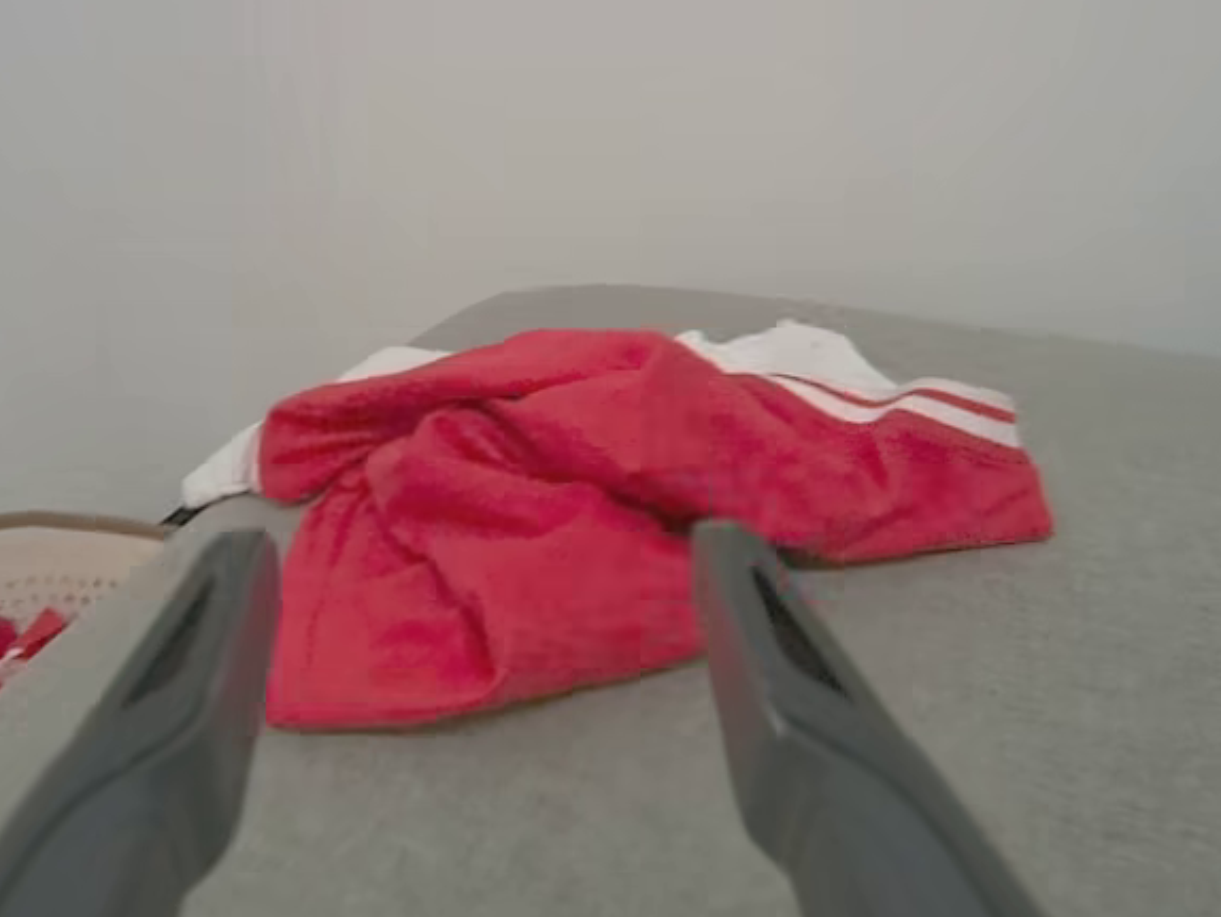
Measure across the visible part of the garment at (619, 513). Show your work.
Physical size ≈ 11.1 cm
Edges: (575, 327), (657, 671)
Size in pixels = √((657 - 575)² + (671 - 327)²) = 354 px
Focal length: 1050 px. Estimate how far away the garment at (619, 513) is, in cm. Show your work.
Depth = focal length · physical size / size in pixels = 1050 · 11.1 / 354 = 32.9 cm
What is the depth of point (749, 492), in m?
0.305
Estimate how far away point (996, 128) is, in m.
0.585
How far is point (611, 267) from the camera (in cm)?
72.2
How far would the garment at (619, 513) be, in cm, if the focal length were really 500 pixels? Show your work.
Depth = focal length · physical size / size in pixels = 500 · 11.1 / 354 = 15.7 cm
